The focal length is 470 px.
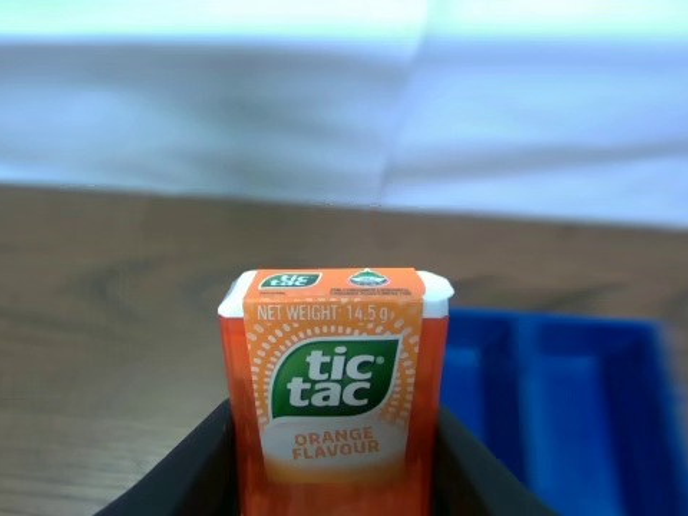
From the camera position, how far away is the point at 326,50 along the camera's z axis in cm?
28.9

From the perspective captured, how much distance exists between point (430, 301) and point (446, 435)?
24 millimetres

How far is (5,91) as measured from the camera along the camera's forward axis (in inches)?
13.05

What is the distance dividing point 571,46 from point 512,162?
0.115m

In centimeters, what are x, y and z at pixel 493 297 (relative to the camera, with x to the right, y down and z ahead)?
(13.7, 3.6, 43.2)

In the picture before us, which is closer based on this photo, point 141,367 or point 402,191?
point 141,367

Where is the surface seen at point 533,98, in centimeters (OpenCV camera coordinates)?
(12.9, -10.9, 32.0)

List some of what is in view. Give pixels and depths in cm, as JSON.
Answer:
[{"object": "orange mint box", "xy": [336, 376], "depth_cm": 7.5}]

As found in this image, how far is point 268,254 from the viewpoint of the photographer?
0.432 meters

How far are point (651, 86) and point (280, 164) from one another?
0.896 ft

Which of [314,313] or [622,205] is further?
[622,205]

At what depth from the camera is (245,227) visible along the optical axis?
44.2cm

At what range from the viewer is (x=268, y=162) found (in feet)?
1.306

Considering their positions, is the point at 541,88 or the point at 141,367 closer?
the point at 541,88

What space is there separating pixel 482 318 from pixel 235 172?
0.243 metres

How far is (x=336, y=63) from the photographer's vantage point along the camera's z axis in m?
0.298

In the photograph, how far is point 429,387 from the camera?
0.252 feet

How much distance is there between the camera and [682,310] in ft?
1.454
